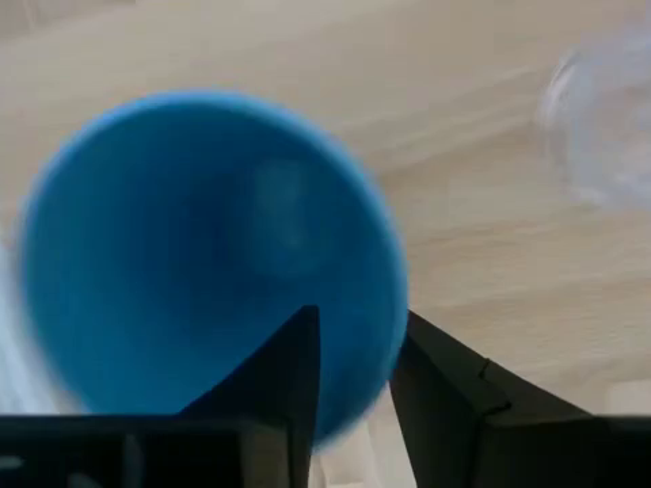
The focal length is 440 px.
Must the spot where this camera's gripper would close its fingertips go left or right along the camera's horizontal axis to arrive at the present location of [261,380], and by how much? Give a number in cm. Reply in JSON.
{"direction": "left", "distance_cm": 1.8}

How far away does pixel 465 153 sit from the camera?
0.577 feet

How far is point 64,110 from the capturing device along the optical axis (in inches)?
7.52

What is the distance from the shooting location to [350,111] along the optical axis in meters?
0.178

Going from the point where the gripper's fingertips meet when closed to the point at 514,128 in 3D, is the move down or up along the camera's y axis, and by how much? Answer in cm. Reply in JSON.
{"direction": "up", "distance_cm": 6.4}

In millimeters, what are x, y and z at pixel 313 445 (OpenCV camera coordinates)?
(-2, 40, 86)

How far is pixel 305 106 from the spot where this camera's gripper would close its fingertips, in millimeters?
104

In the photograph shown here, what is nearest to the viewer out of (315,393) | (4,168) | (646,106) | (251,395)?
(251,395)

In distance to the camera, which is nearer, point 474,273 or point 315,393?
point 315,393

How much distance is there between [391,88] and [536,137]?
0.196 feet

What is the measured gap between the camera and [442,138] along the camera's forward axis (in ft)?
0.577

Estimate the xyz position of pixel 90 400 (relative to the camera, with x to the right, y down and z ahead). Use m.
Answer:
(-0.050, 0.033, 0.092)

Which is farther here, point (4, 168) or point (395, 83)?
point (4, 168)

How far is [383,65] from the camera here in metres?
0.174

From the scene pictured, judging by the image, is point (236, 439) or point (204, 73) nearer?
point (236, 439)

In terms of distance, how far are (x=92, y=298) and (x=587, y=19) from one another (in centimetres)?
19.4

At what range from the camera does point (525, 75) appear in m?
0.170

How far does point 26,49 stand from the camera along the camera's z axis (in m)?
0.188

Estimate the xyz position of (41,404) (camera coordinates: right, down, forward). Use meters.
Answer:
(-0.143, 0.081, 0.217)

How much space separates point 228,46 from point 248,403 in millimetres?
159

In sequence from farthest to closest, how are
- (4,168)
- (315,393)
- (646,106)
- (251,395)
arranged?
(4,168)
(646,106)
(315,393)
(251,395)

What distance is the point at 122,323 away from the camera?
0.366 feet

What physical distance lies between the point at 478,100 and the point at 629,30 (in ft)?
0.199

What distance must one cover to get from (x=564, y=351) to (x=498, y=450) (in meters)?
0.151

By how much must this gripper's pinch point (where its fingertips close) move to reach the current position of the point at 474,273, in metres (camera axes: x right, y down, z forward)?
(0.053, -0.007, 0.074)

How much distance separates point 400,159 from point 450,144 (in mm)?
20

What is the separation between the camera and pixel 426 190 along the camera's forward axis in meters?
0.180
